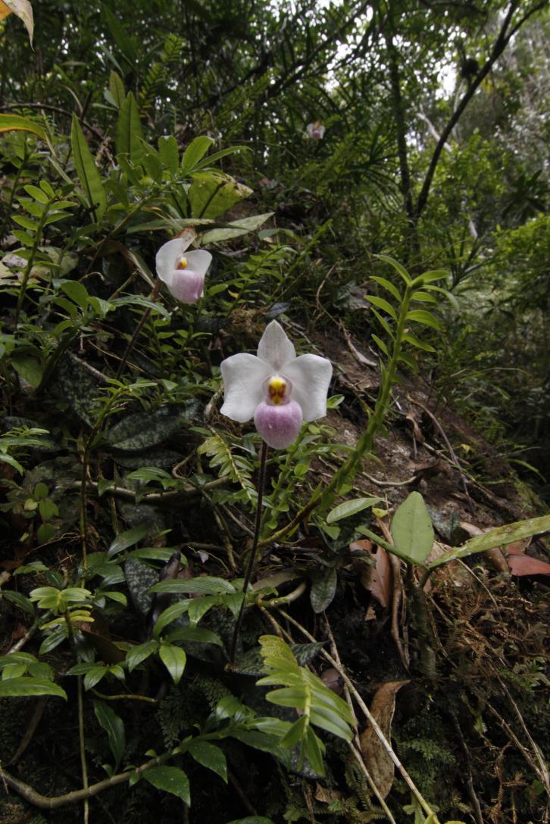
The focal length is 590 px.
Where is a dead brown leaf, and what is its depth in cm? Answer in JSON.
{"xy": [372, 740], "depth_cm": 43.0}
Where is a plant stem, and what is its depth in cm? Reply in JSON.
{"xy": [366, 436], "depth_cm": 39.8}
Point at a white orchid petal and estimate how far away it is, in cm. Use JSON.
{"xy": [310, 384], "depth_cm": 41.0}
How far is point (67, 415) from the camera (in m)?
0.56
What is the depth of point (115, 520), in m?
0.51
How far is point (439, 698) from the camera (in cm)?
47.6
